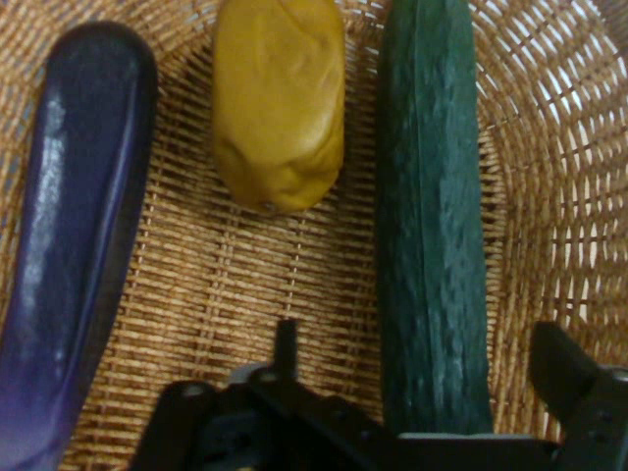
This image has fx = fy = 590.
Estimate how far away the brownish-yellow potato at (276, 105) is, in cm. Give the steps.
True size ≈ 4.5 cm
Opposite edges: (212, 105), (345, 107)
Size in the image = √((345 - 212)² + (107 - 105)²) = 133 px
Distance from the camera = focal length × true size / size in the image = 590 × 4.5 / 133 = 20.0 cm
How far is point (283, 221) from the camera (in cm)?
24.5
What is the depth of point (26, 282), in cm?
20.0
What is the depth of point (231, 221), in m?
0.24
